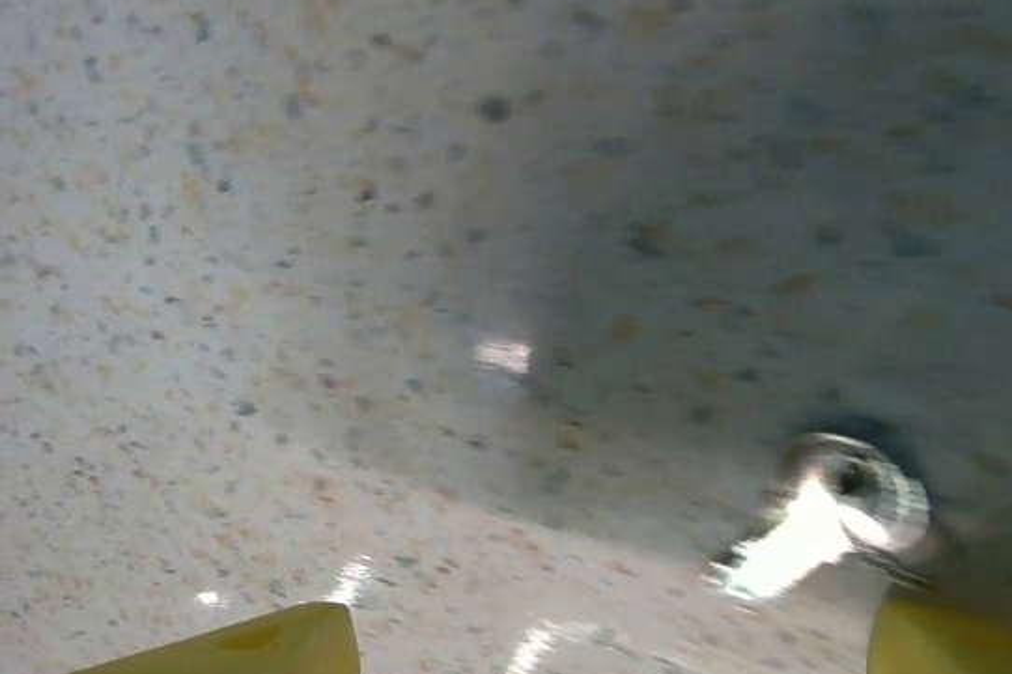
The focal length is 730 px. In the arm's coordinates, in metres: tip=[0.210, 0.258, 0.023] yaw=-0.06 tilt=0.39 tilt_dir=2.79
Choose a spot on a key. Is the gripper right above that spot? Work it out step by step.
Key: pixel (822, 516)
Spot straight below the gripper: (643, 579)
Gap right in the image ≈ 0.023 m
Gap up in the image ≈ 0.015 m
Image right, in the arm's axes = (cos(yaw), sin(yaw)) = (cos(-0.06), sin(-0.06)) = (0.998, -0.060)
Image up, in the arm's axes = (-sin(yaw), cos(yaw)) = (0.060, 0.998)
Move = gap right × image right + gap up × image up = 0.023 × (0.998, -0.060) + 0.015 × (0.060, 0.998) = (0.024, 0.014) m
Goal = tip + move = (0.210, 0.258) + (0.024, 0.014) = (0.234, 0.272) m
Distance to move = √(0.024² + 0.014²) = 0.028 m
Lined up (within 0.02 m)? 0.028 ≥ 0.02, so no
